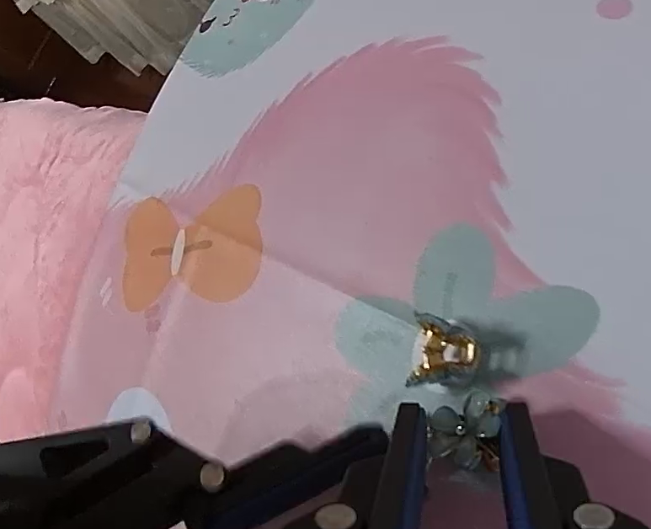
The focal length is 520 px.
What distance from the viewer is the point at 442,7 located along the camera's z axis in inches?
7.22

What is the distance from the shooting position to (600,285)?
0.12 meters

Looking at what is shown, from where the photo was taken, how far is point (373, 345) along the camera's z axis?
0.16m

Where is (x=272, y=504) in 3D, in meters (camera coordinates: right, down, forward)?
(-0.017, 0.062, 0.125)

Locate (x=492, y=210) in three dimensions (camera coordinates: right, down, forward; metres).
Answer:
(0.049, -0.016, 0.146)

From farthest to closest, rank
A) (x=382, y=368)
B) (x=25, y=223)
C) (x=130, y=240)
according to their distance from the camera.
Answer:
(x=25, y=223) > (x=130, y=240) > (x=382, y=368)

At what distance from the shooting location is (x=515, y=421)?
0.10 metres

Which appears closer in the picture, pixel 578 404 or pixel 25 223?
pixel 578 404

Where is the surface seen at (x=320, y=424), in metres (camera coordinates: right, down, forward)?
(-0.003, 0.051, 0.161)

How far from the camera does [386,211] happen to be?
0.17 meters

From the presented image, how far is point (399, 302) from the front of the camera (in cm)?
15.6

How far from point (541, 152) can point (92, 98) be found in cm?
235.5

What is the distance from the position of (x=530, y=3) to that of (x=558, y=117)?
0.05 metres

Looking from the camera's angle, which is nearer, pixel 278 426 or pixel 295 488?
pixel 295 488

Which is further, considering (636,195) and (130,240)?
(130,240)

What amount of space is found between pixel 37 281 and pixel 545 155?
694 mm

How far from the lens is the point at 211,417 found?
19.2 cm

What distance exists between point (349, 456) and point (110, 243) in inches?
8.12

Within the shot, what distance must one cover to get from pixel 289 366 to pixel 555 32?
146 mm

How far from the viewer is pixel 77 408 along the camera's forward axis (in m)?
0.26

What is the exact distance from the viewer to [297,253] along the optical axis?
0.613 feet

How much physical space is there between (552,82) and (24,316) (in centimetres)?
73.0

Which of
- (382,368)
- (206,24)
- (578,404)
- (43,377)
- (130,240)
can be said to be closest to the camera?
(578,404)
